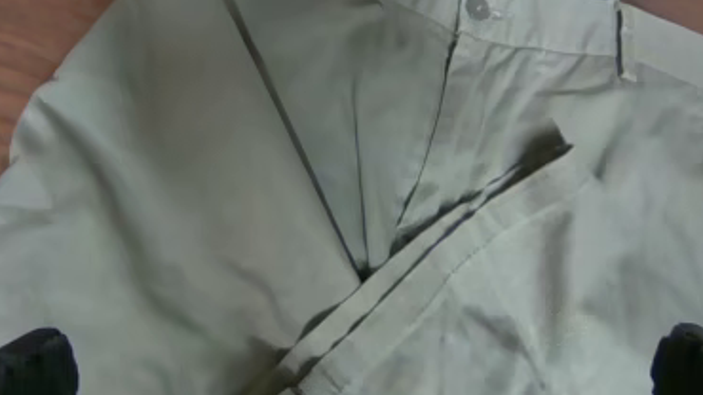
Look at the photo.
**Nearer to the end effector: the khaki cloth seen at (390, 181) or the button?
[A] the khaki cloth
[B] the button**
A

